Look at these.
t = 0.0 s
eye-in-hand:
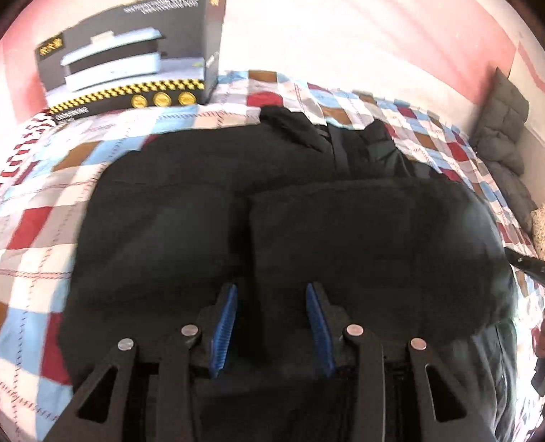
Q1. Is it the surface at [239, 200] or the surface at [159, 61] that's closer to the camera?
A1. The surface at [239, 200] is closer.

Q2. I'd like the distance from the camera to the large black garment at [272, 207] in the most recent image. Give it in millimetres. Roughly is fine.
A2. Roughly 142 mm from the viewpoint.

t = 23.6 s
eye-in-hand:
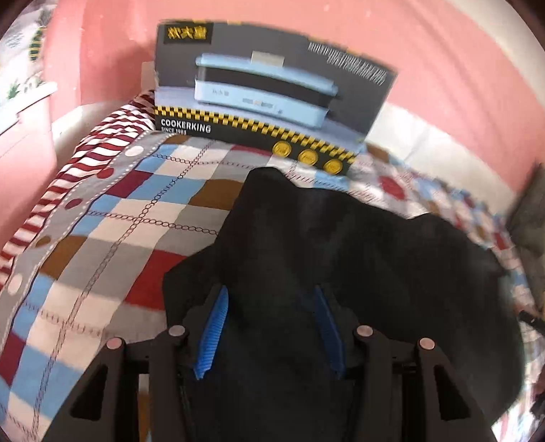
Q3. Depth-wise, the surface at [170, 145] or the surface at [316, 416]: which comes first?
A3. Going with the surface at [316, 416].

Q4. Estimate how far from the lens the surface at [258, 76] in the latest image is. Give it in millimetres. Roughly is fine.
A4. About 314 mm from the camera.

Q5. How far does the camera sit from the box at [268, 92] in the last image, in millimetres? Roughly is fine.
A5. Close to 336 mm.

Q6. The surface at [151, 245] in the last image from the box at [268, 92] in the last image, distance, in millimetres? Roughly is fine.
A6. Just about 304 mm.

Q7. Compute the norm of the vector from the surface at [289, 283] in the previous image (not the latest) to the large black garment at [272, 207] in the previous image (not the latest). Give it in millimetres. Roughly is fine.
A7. Approximately 50 mm.

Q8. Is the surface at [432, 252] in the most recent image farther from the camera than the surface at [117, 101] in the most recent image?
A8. No

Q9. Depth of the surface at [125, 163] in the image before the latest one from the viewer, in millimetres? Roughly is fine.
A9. The camera is 157 mm from the surface at [125, 163] in the image before the latest one.

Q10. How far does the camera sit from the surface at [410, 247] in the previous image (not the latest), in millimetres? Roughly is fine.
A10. Depth: 132 mm.

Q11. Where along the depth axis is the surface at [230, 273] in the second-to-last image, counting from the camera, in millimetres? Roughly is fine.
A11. It's about 129 mm away.

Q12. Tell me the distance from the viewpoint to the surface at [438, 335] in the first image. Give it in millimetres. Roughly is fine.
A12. Looks like 100 mm.

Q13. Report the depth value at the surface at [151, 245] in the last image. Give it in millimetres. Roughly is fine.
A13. Close to 210 mm.

